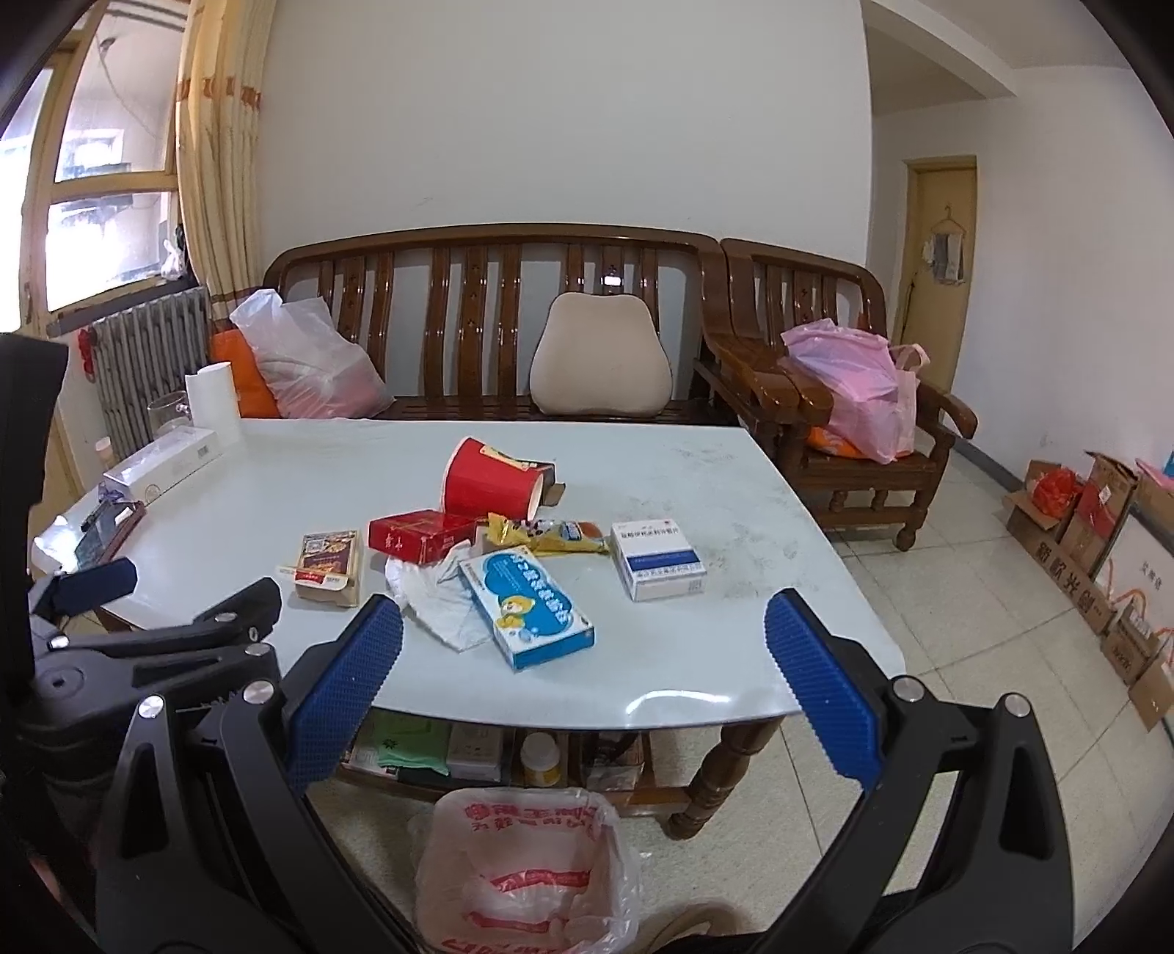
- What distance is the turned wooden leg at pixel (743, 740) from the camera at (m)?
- Estimated at 0.382 m.
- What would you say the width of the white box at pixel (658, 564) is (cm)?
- Roughly 6.7 cm.
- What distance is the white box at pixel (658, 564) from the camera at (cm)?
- Its depth is about 35.4 cm.
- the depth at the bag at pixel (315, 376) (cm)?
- Estimated at 101.8 cm.
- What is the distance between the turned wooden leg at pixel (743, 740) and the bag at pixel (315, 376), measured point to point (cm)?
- About 120.1 cm apart.
